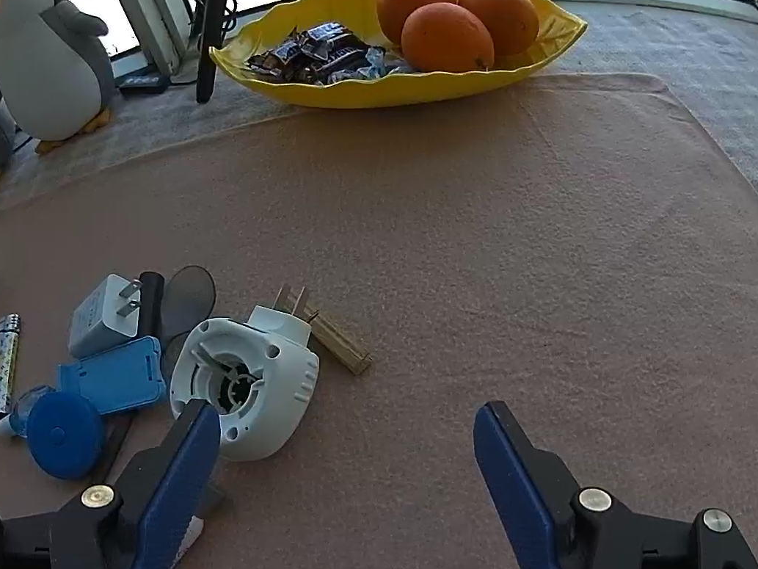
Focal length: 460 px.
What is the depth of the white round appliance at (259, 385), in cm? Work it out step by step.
True size: about 6.0 cm
Endpoints: (178, 355), (309, 404)
Size in pixels = sqrt((309 - 178)^2 + (404 - 355)^2) = 140 px
Depth = focal length * true size / size in pixels = 460 * 6.0 / 140 = 19.7 cm
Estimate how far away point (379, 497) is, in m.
0.182
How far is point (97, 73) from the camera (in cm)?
37.8
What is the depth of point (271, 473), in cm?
19.5
